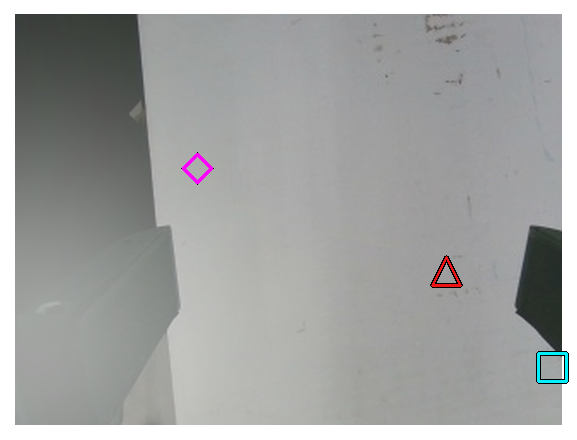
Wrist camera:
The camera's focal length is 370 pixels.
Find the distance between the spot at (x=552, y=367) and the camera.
26.5 centimetres
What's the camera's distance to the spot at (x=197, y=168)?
29.0 centimetres
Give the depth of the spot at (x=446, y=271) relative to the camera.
27.4 centimetres
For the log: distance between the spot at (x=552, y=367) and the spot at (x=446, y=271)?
10.7 centimetres
